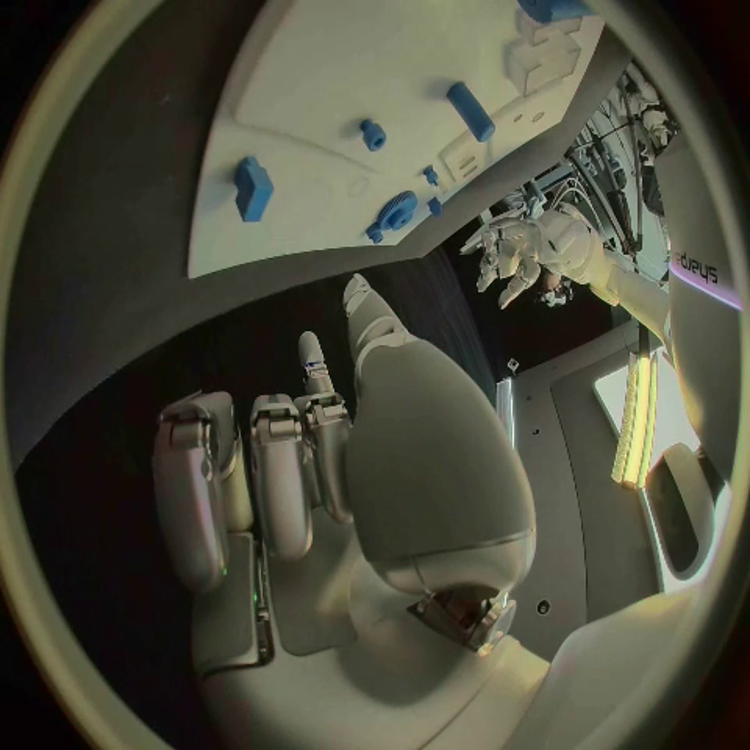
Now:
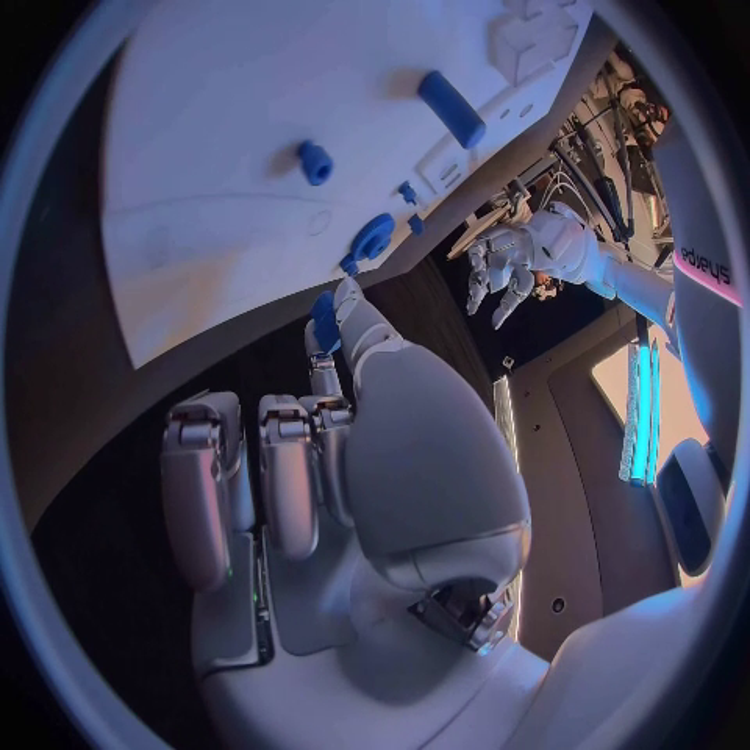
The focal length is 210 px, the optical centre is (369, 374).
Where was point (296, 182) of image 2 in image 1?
[358, 145]
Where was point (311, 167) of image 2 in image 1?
[371, 138]
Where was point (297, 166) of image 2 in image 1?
[360, 135]
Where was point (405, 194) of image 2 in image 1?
[428, 176]
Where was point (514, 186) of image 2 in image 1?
[531, 189]
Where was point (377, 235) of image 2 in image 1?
[401, 208]
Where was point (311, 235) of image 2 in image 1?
[350, 196]
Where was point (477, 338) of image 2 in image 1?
[483, 335]
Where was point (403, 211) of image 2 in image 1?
[425, 192]
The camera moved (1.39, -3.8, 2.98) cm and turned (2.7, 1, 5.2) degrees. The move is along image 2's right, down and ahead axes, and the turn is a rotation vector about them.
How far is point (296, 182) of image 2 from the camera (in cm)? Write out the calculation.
In image 1: (358, 145)
Lens distortion: too large to triangulate
Depth ~ 8.6 cm
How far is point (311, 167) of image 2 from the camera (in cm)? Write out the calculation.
In image 1: (371, 138)
Lens distortion: too large to triangulate
Depth ~ 7.0 cm
